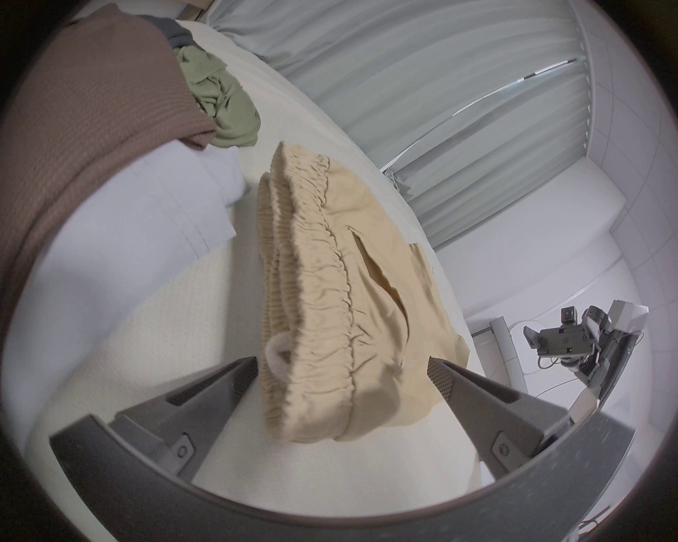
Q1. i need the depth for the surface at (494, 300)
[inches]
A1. 66.3 in

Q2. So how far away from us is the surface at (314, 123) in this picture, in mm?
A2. 379 mm

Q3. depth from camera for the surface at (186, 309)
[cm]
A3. 6.0 cm

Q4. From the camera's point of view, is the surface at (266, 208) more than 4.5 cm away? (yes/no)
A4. yes

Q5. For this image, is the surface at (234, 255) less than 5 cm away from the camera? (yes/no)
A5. no

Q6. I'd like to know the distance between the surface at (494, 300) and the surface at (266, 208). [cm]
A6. 243.7 cm

